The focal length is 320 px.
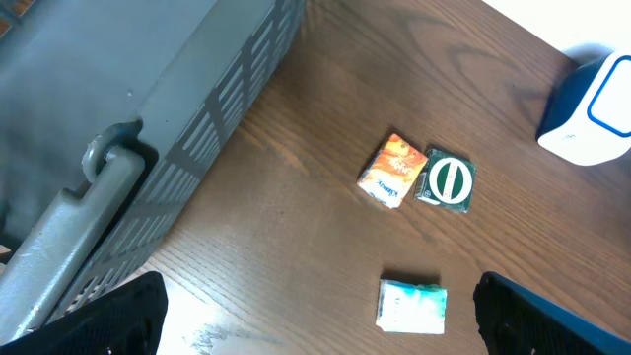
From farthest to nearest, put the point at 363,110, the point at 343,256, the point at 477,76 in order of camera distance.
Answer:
the point at 477,76, the point at 363,110, the point at 343,256

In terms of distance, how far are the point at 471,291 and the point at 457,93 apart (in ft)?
0.855

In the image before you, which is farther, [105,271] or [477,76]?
[477,76]

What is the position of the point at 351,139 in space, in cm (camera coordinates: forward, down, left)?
(40.0, -4.8, -4.1)

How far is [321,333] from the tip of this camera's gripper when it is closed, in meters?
0.306

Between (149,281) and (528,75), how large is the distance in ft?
1.768

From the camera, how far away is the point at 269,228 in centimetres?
37.0

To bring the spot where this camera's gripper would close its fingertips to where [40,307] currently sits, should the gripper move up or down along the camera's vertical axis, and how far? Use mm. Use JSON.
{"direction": "down", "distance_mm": 23}

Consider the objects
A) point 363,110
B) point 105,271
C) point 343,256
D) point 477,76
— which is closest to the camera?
point 105,271

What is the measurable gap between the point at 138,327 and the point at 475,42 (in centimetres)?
51.0

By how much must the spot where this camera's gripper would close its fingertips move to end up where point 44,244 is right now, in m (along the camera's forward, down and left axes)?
(0.046, -0.004, 0.121)

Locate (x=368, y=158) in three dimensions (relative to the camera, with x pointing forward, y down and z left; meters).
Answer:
(0.401, -0.025, -0.062)

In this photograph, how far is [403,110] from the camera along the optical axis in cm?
41.7

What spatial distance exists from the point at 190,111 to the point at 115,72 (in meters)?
0.259

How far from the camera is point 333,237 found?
1.252 feet

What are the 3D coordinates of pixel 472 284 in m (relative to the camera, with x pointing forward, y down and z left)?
(0.403, 0.134, -0.196)

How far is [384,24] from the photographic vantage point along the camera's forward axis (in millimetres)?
429

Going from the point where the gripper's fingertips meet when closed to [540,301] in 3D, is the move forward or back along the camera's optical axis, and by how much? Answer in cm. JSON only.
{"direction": "back", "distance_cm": 2.4}

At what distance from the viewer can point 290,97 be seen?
0.394 metres

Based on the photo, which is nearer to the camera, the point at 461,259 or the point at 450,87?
the point at 461,259

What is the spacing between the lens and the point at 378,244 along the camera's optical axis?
389 millimetres

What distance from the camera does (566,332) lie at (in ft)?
0.200

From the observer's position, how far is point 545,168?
442mm

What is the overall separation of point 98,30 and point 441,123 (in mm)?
432

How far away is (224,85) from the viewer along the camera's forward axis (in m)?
0.196

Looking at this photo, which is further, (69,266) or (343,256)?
(343,256)

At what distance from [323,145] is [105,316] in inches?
13.08
